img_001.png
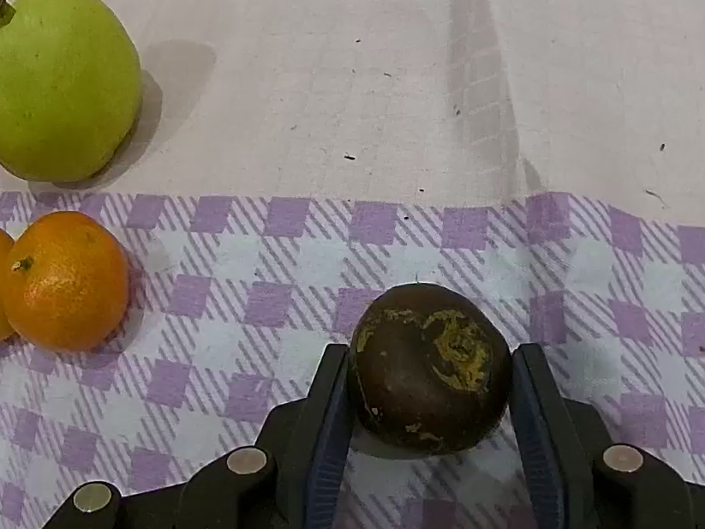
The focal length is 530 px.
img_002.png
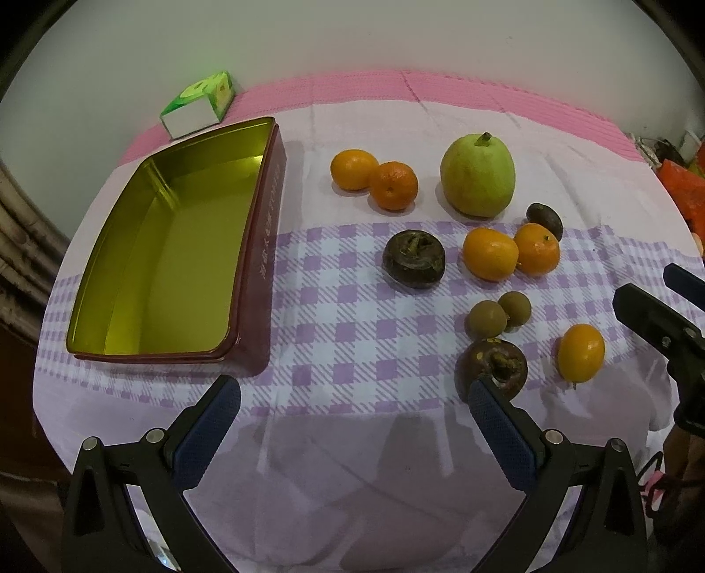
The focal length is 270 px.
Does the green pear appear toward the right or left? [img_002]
right
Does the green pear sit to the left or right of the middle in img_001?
left
